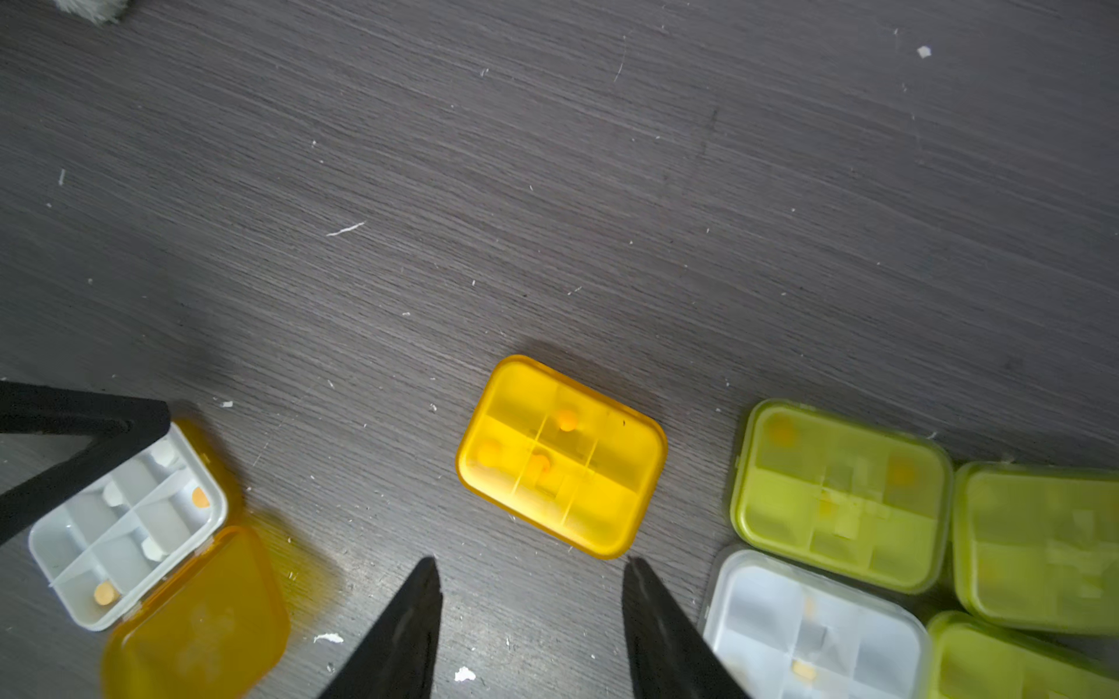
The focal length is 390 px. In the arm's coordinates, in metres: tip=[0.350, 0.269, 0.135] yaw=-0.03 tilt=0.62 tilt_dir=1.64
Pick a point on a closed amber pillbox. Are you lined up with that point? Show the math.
Closed amber pillbox: at (560, 452)
Going straight down, the gripper lands at: (560, 496)
Offset right in the image ≈ 0.000 m
Offset up in the image ≈ 0.019 m
Image right, in the arm's axes = (cos(yaw), sin(yaw)) = (cos(-0.03), sin(-0.03)) = (1.000, -0.030)
Image up, in the arm's axes = (-sin(yaw), cos(yaw)) = (0.030, 1.000)
Move = offset right * image right + offset up * image up = 0.000 * (1.000, -0.030) + 0.019 * (0.030, 1.000) = (0.001, 0.019) m
Target = tip + move = (0.350, 0.269) + (0.001, 0.019) = (0.351, 0.288) m
Distance to move = sqrt(0.001^2 + 0.019^2) = 0.019 m
Lined up (within 0.02 m)? 0.019 < 0.02, so yes
